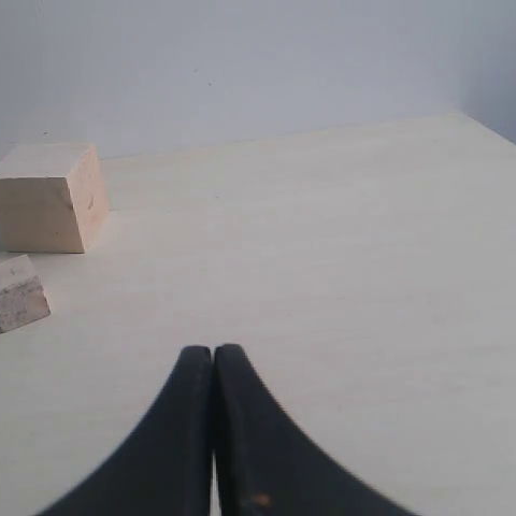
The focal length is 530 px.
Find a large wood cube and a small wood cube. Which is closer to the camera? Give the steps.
Large wood cube: at (46, 199), depth ~ 45.6 cm
Small wood cube: at (15, 292), depth ~ 39.1 cm
Depths: 39.1 < 45.6
Answer: small wood cube
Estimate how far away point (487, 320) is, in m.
0.378
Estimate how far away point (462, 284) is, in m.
0.413
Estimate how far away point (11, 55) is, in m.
0.593
